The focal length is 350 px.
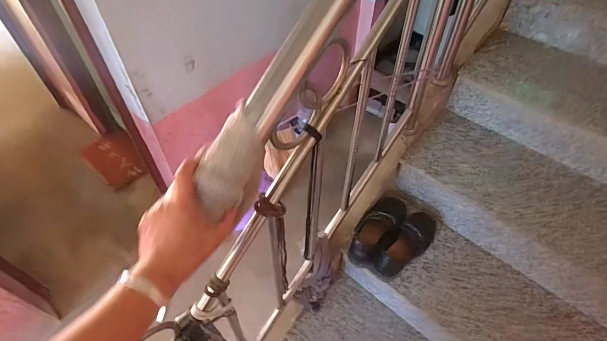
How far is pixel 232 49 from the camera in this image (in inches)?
68.06

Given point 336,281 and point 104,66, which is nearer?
point 336,281

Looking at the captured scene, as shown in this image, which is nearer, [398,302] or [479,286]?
[479,286]

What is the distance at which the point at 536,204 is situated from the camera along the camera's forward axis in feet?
2.807

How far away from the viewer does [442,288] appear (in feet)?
3.000

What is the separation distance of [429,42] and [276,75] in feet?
1.667

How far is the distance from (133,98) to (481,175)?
140.4 centimetres

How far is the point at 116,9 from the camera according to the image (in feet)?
4.324

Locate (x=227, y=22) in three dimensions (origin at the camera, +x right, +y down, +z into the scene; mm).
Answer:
(-364, -705, 1664)

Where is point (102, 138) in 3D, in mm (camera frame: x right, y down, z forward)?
(-1439, -230, 2496)

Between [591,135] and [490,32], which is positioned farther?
[490,32]

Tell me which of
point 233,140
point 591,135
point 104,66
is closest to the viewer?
point 233,140

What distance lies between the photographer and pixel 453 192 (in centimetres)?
95.5

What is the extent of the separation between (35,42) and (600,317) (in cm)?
309.0

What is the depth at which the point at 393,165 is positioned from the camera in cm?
100.2

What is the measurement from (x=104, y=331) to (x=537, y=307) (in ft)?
3.189

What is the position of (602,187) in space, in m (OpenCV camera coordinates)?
(0.753, 0.042, 0.877)

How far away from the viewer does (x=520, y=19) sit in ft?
3.348

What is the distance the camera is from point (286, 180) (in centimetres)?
58.4

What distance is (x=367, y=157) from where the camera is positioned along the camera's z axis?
0.946 metres

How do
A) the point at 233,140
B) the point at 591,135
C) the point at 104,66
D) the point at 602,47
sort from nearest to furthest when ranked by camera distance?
the point at 233,140 < the point at 591,135 < the point at 602,47 < the point at 104,66

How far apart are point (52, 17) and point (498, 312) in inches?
104.26

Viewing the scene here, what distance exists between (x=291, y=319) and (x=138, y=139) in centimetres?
142.0
